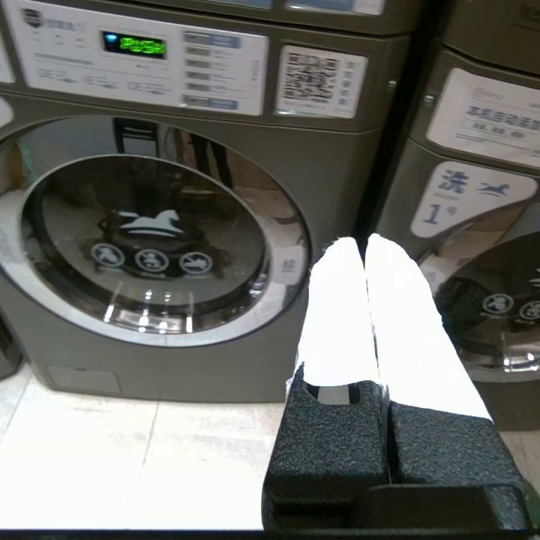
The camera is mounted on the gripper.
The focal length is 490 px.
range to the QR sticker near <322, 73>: 23.5 inches.
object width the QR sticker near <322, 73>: 4.0 inches.
